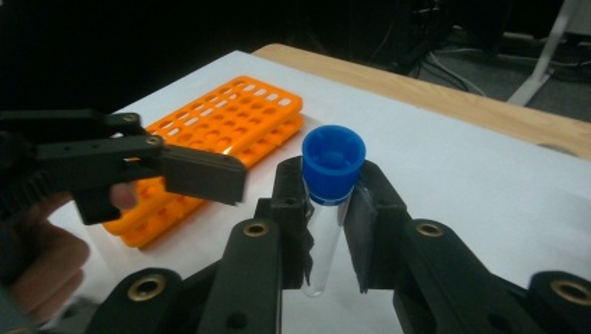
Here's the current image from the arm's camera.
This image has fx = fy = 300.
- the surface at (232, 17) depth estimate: 1.31 metres.
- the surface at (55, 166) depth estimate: 0.12 metres.
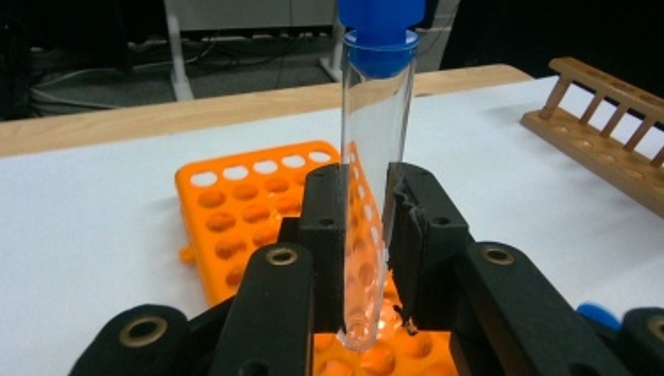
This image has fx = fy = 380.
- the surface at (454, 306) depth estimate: 0.08 metres.
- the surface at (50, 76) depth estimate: 1.62 metres.
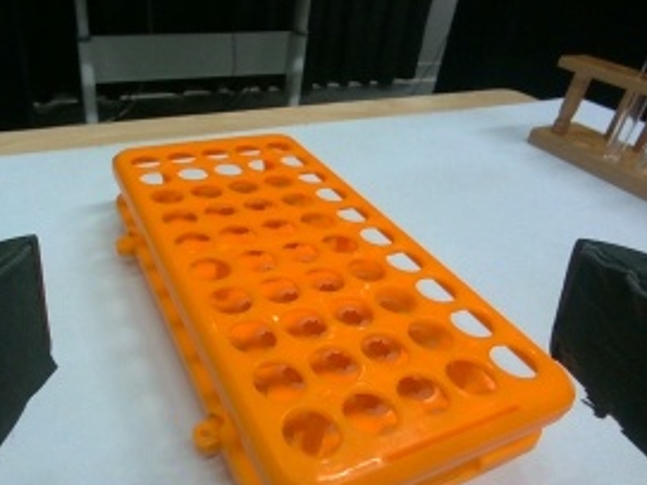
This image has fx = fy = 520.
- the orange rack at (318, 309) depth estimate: 0.22 metres.
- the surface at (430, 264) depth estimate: 0.26 metres.
